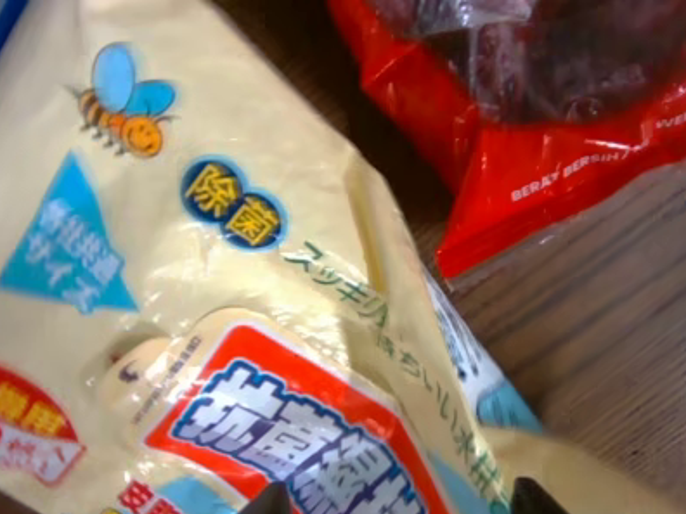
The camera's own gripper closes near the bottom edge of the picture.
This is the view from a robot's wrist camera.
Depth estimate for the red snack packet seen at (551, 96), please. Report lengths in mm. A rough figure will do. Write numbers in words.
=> one hundred twenty-one millimetres
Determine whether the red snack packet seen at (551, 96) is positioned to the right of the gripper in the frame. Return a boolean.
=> true
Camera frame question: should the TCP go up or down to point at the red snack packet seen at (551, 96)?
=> up
